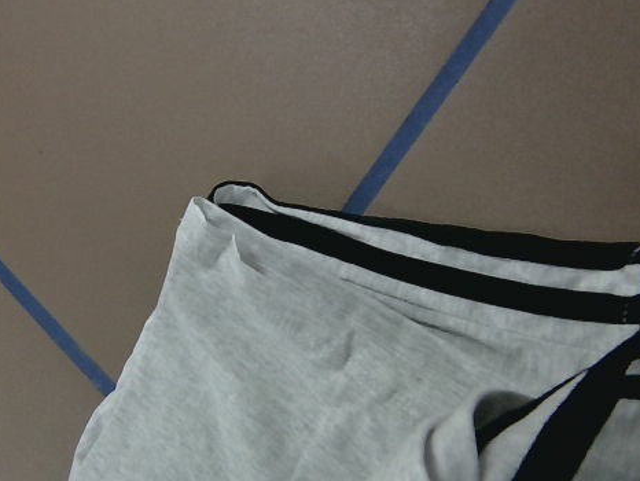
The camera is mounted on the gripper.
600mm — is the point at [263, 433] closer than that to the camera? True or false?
true
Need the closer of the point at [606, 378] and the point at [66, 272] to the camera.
the point at [606, 378]
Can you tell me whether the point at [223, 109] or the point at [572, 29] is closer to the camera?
the point at [572, 29]
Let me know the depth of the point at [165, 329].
325mm
